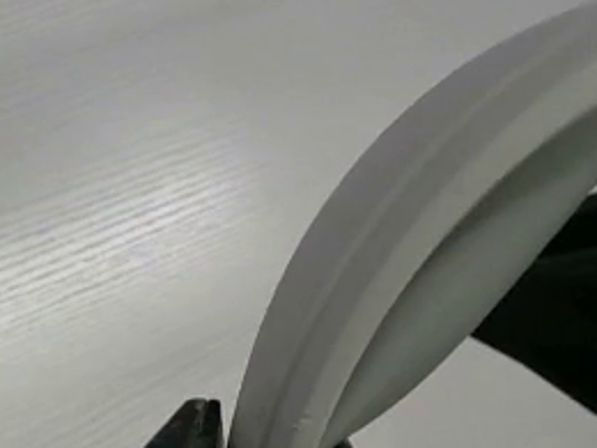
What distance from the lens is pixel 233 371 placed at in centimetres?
42.6

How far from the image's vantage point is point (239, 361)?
0.429 meters

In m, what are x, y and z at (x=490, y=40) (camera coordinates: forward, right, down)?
(0.582, 0.121, -0.114)

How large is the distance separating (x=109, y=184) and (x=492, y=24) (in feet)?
0.932

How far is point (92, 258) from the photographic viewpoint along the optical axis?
1.374ft

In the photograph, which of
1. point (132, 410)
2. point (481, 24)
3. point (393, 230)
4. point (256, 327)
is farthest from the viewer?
point (481, 24)

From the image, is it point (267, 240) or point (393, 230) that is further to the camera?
point (267, 240)

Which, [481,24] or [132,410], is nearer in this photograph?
[132,410]

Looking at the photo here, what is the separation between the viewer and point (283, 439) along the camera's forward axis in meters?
0.106

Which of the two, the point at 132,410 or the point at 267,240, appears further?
the point at 267,240

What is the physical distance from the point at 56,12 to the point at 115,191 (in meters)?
0.099

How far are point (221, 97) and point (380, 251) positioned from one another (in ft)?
1.263

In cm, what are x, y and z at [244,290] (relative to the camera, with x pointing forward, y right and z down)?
(44.5, -2.7, 3.4)

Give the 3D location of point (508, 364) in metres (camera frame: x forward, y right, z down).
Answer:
(0.494, 0.117, 0.078)

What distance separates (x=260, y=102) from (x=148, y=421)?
0.608 feet

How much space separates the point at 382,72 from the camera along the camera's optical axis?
535mm

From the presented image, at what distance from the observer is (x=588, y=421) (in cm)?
50.2

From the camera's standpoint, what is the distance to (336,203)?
0.404 ft

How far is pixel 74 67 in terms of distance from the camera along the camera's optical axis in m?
0.453

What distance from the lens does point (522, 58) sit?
0.115 m

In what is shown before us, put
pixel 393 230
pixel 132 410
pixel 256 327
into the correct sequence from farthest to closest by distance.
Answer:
pixel 256 327 > pixel 132 410 > pixel 393 230

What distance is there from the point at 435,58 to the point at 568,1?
0.438ft
